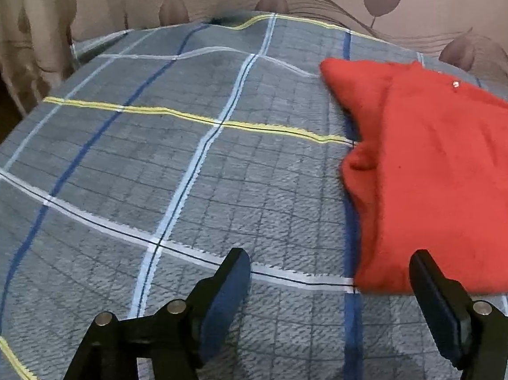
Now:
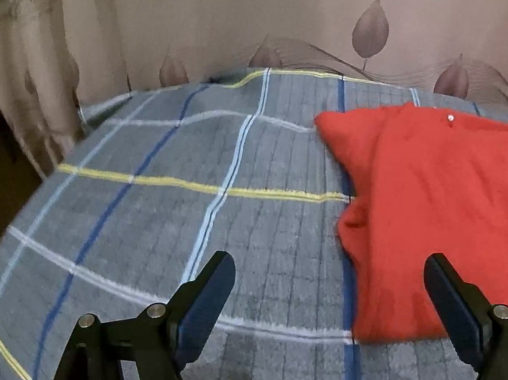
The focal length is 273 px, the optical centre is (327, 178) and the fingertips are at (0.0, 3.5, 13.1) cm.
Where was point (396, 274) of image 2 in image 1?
[404, 222]
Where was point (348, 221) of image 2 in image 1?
[353, 164]
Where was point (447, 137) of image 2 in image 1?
[452, 101]
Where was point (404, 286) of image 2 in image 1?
[411, 236]
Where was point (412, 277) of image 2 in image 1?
[420, 228]
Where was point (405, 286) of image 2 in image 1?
[413, 236]
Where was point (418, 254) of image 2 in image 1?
[426, 204]
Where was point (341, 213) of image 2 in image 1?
[345, 155]
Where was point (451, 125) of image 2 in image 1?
[455, 91]
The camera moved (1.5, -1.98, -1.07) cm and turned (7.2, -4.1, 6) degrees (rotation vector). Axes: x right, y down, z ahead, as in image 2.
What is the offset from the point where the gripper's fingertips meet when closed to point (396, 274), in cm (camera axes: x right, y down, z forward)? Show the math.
In image 1: (404, 222)
Lens distortion: small
Corrected for the turn = (404, 222) rotated by (-7.2, 4.1, -6) degrees = (434, 250)
Parallax in x = 434 − 396 = 38 px
Pixels from centre = 434 − 327 = 107 px
Depth = (focal length × move right − pixels from centre × move ahead) / parallax = (273 × 1.5 − 107 × (-1.07)) / 38 = (409.5 − (-114.49)) / 38 = 523.99 / 38 = 13.8 cm
Right of the camera ≈ 3.7 cm
Down from the camera ≈ 5.2 cm
From the fingertips = (right, down, depth) − fingertips = (3.7, 5.2, 13.8) − (0.0, 3.5, 13.1) = (3.7, 1.7, 0.7) cm
If I closed now, would that point be between the fingertips? no
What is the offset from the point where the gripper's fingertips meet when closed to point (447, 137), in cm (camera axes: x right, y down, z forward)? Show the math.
In image 1: (452, 101)
Lens distortion: too large to triangulate
Depth by eye ≈ 26.6 cm
Right of the camera ≈ 12.6 cm
Down from the camera ≈ -4.2 cm
From the fingertips = (right, down, depth) − fingertips = (12.6, -4.2, 26.6) − (0.0, 3.5, 13.1) = (12.6, -7.7, 13.5) cm
If I closed now, would that point be between the fingertips? no
